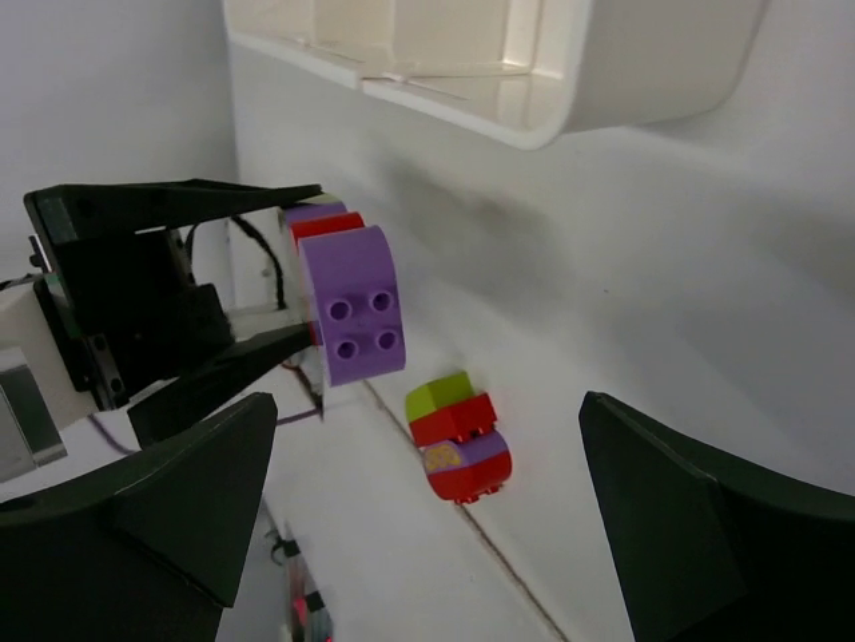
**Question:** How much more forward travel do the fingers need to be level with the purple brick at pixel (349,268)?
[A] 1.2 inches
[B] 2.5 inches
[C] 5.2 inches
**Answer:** B

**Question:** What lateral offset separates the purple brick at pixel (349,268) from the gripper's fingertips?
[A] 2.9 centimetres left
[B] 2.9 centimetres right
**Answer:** A

